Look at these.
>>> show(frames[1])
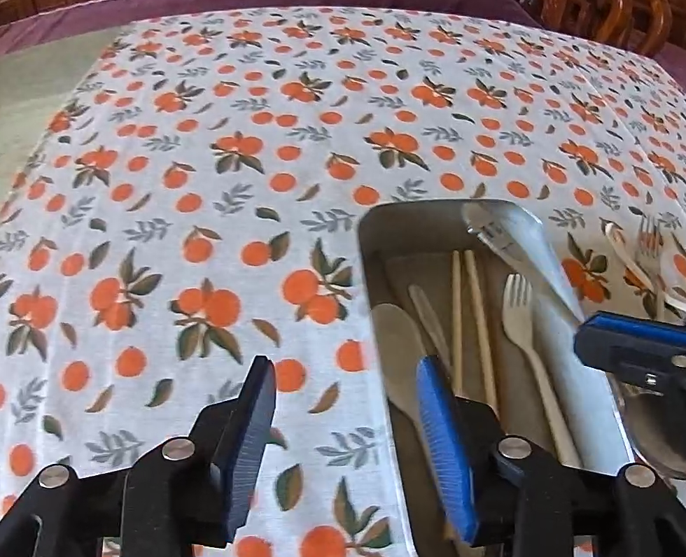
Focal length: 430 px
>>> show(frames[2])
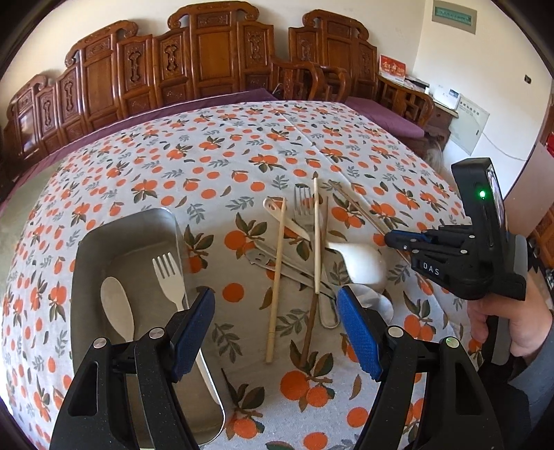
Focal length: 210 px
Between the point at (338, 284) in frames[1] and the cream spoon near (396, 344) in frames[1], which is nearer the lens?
The cream spoon near (396, 344) in frames[1] is in front.
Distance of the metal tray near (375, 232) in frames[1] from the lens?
The metal tray near (375, 232) in frames[1] sits about 27.0 centimetres away.
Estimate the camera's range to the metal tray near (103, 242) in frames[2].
Roughly 18.1 centimetres from the viewpoint.
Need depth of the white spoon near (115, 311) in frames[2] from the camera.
It's roughly 15.4 centimetres from the lens.
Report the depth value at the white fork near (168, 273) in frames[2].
Estimated at 19.3 centimetres.
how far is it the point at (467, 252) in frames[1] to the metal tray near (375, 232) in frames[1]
Close to 7.6 centimetres.
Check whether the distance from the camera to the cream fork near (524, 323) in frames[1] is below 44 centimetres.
Yes.
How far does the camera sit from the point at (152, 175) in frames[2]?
Close to 31.1 centimetres.
